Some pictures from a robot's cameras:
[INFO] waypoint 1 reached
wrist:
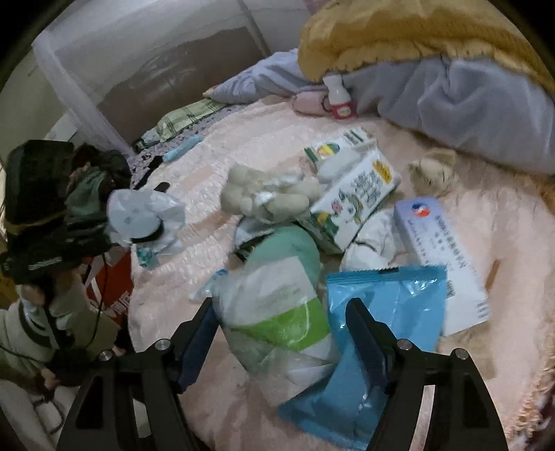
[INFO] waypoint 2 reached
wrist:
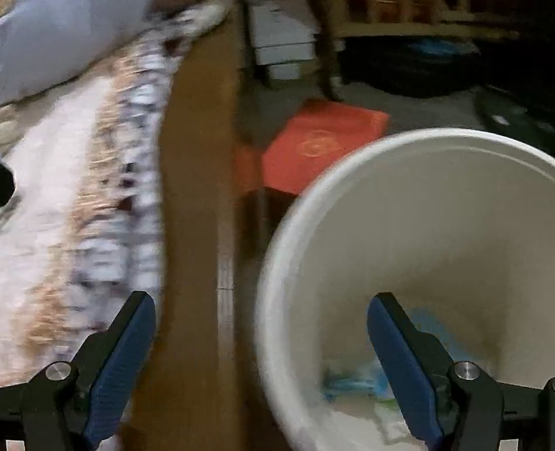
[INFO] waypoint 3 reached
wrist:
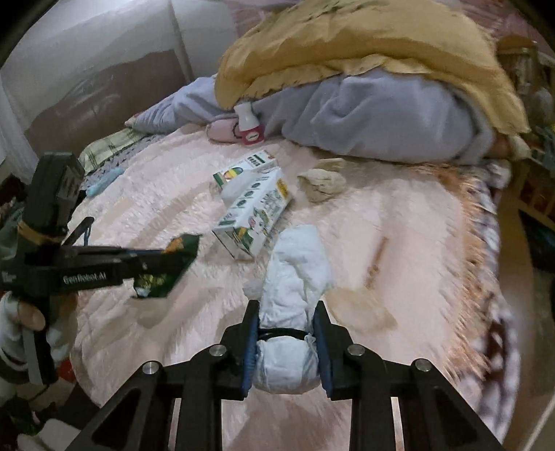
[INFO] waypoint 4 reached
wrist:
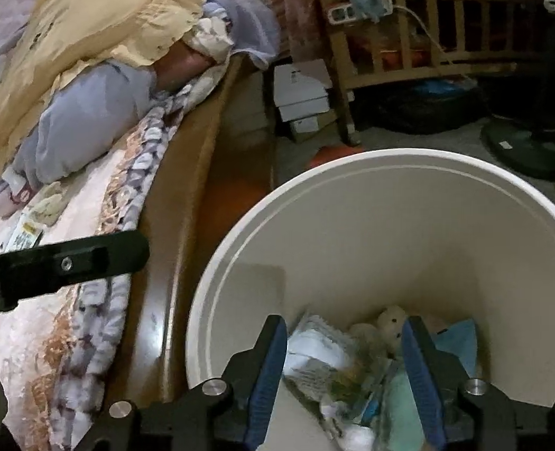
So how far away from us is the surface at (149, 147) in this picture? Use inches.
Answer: 15.4 inches.
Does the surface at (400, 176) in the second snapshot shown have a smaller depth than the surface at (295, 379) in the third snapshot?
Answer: Nope.
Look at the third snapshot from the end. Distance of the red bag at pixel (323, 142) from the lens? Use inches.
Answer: 30.5 inches.
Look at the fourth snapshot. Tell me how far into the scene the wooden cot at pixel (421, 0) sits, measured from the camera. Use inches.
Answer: 27.4 inches.
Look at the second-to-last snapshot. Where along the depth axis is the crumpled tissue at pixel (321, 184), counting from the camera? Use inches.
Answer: 10.4 inches.
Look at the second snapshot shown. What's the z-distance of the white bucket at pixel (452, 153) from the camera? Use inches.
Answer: 9.9 inches.
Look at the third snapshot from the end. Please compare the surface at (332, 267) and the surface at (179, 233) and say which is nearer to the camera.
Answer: The surface at (179, 233).
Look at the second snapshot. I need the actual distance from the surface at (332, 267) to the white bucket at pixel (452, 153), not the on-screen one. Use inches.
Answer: 5.1 inches.
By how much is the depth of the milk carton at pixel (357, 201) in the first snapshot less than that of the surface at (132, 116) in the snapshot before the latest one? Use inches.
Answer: 42.1 inches.
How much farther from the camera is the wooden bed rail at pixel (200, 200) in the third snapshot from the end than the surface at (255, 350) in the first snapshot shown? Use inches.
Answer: 5.9 inches.
